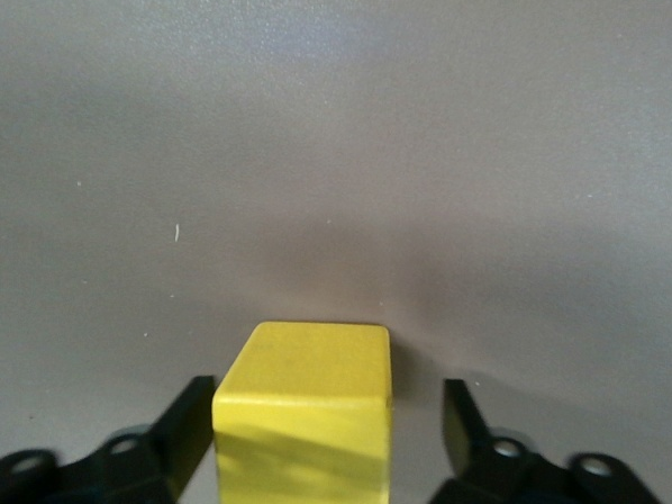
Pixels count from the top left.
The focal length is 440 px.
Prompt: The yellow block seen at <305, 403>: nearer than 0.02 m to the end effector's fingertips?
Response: nope

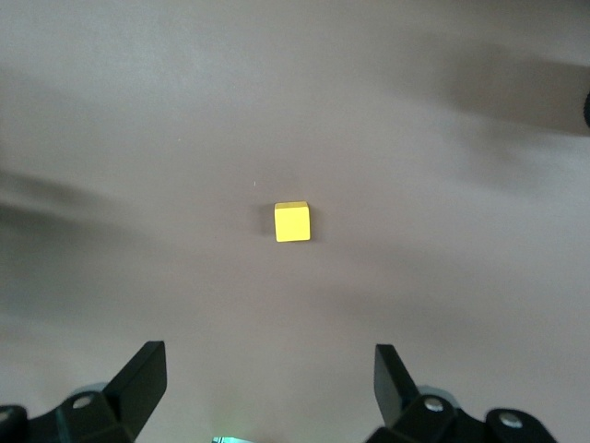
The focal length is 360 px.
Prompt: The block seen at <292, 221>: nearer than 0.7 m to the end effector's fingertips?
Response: yep

